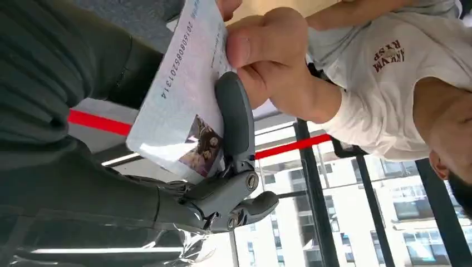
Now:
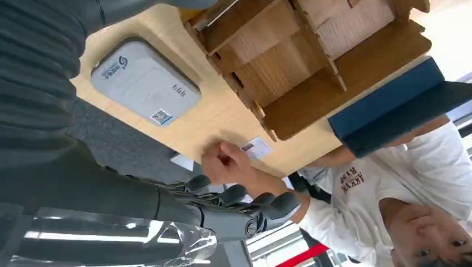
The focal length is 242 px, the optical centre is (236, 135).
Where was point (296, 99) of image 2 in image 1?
out of view
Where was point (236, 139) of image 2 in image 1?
out of view
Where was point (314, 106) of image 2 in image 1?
out of view
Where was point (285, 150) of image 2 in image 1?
out of view
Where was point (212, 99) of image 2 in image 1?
out of view
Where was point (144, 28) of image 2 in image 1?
out of view
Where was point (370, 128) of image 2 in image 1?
out of view
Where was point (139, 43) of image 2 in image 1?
out of view
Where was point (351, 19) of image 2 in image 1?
out of view
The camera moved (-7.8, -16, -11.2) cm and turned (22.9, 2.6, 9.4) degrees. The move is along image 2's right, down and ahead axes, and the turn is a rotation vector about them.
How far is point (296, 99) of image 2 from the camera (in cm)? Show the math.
Match in image 1: out of view, so can't triangulate
Depth by eye ≈ 30.8 cm
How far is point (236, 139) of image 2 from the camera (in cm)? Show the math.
Match in image 1: out of view, so can't triangulate
Depth by eye ≈ 51.4 cm
